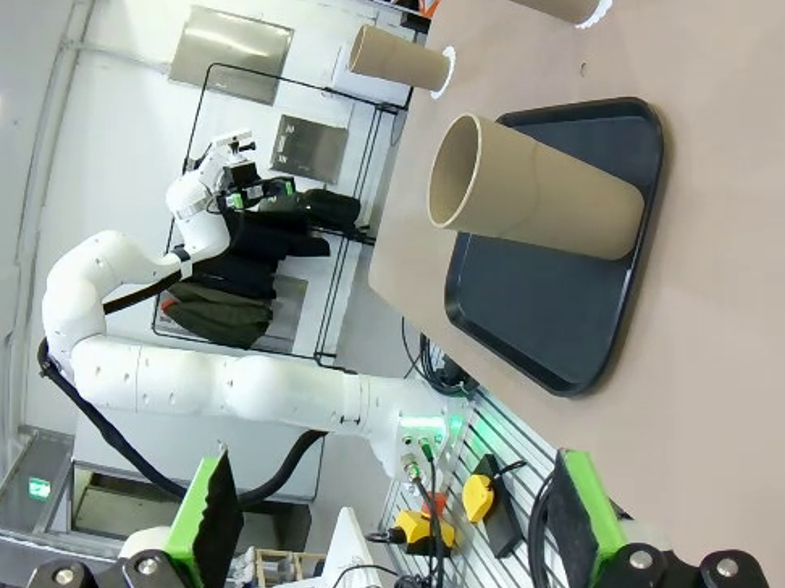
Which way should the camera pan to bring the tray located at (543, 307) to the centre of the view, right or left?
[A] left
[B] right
[B]

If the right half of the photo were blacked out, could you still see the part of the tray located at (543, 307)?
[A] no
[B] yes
[A]

